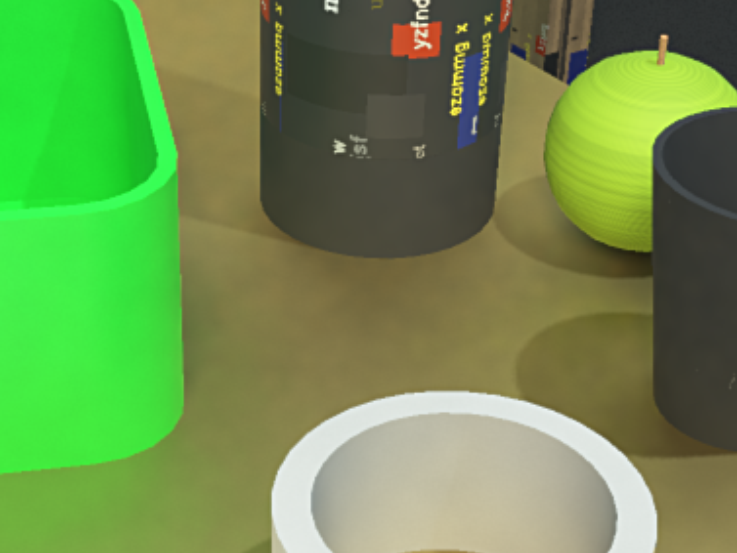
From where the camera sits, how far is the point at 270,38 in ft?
1.984

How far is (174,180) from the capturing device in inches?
19.58

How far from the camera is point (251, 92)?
73.2 centimetres

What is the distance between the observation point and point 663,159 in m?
0.523

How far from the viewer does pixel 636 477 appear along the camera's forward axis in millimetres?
446

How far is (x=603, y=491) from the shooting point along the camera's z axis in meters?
0.447

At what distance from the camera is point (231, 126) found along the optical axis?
0.706 meters
